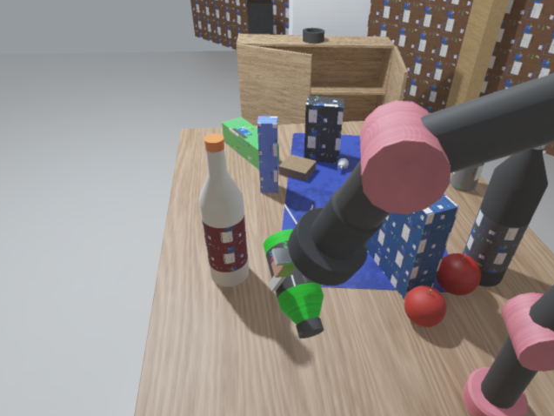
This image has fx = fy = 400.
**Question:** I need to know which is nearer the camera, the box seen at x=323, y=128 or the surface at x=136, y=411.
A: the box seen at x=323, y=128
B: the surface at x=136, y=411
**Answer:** B

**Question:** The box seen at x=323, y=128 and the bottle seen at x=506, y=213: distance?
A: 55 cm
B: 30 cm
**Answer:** A

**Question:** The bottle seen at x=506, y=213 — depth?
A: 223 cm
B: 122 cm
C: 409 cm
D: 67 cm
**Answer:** D

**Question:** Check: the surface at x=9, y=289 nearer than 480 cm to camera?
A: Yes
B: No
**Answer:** A

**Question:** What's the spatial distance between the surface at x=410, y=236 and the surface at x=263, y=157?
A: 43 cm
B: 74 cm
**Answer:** A

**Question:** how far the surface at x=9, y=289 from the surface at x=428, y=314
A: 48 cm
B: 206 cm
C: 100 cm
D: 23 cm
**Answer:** B

